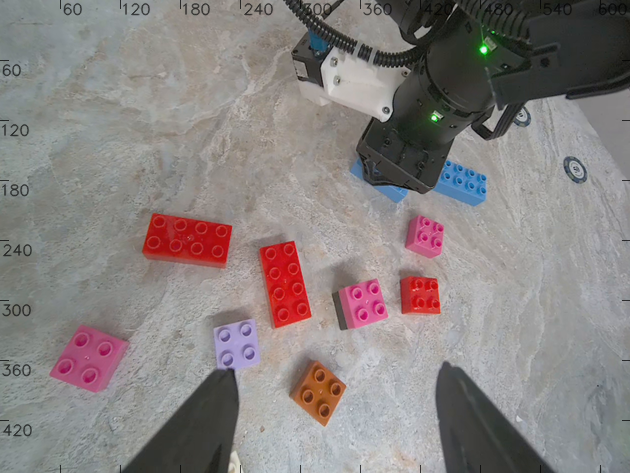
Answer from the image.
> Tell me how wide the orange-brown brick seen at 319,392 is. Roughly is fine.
33 millimeters.
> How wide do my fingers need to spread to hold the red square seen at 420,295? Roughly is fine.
37 millimeters.
